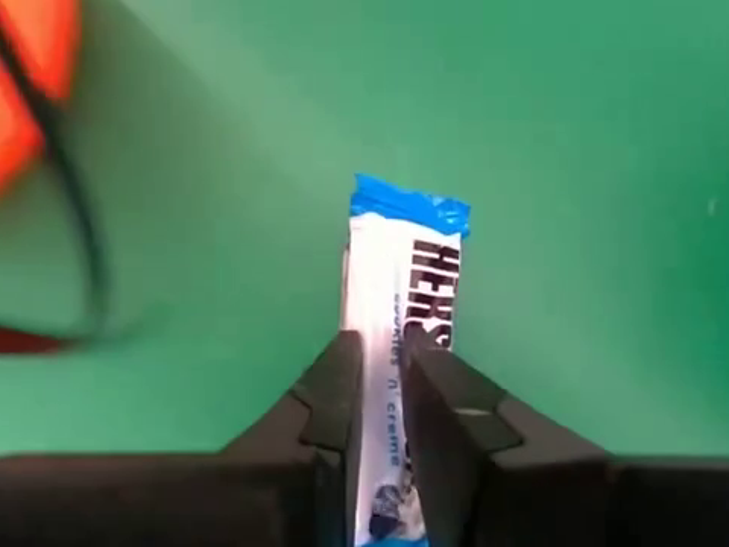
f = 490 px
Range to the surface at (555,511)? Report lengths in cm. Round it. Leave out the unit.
5
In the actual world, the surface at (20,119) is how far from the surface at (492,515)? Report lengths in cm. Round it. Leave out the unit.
19
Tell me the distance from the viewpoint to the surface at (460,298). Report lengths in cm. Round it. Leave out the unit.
16
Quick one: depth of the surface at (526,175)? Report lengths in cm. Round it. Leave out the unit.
16
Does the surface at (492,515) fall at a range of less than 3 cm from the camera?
No
